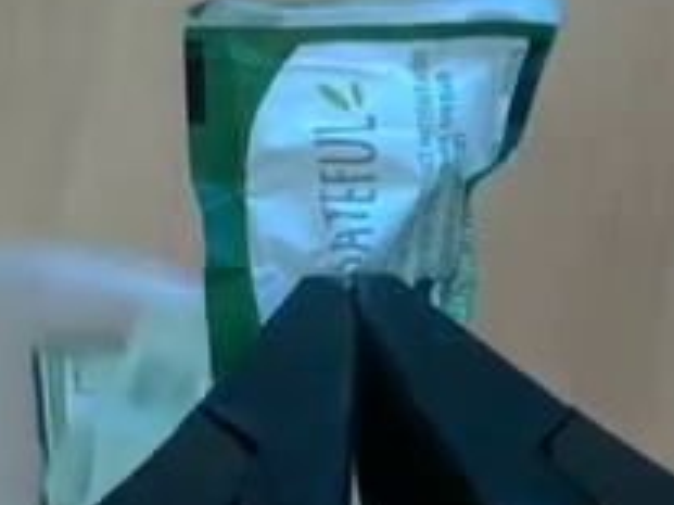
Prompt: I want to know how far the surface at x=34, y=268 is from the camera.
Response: 10.5 in.

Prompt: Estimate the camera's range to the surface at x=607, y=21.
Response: 9.6 in.

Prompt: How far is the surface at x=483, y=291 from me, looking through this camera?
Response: 9.8 in.

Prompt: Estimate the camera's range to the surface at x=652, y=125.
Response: 9.6 in.

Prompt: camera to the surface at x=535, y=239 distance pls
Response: 9.8 in.

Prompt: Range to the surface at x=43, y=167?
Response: 10.5 in.

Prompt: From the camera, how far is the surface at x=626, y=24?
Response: 9.6 in.

